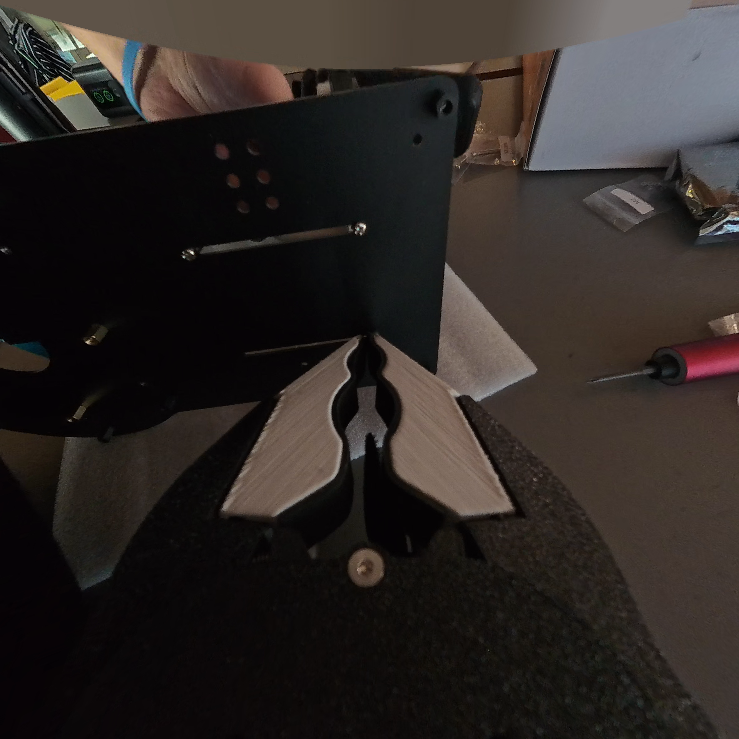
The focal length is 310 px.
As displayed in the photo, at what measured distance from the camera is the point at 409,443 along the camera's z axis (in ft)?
0.260

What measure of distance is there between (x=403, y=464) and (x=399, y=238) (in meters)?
0.084

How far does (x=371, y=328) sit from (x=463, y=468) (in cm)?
8.7

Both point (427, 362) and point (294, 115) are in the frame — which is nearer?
point (294, 115)

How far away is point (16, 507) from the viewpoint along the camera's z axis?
183 mm

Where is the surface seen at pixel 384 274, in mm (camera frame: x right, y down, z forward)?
(6, -39, 126)

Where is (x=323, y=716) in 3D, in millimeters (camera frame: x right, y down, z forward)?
(-6, 42, 38)

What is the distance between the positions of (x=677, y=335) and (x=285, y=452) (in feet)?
0.723

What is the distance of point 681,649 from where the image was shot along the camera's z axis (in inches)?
4.56

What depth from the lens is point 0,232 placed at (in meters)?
0.106

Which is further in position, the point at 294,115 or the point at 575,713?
the point at 294,115

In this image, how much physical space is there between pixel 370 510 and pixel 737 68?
339 mm

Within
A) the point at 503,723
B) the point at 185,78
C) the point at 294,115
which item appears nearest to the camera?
the point at 503,723

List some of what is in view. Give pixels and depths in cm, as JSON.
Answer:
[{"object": "black metal plate", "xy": [239, 280], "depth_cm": 12.5}, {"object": "small plastic bag", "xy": [624, 202], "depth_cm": 22.5}, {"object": "dark table", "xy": [600, 479], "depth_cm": 14.7}, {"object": "red-handled screwdriver", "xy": [699, 360], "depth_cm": 14.8}, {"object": "foil pouch", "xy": [711, 200], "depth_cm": 19.5}, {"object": "white foam sheet", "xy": [472, 340], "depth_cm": 19.2}]

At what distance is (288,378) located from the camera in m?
0.170

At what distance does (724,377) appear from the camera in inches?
6.28

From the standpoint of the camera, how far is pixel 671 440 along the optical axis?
0.491 ft

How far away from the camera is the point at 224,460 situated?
75 mm
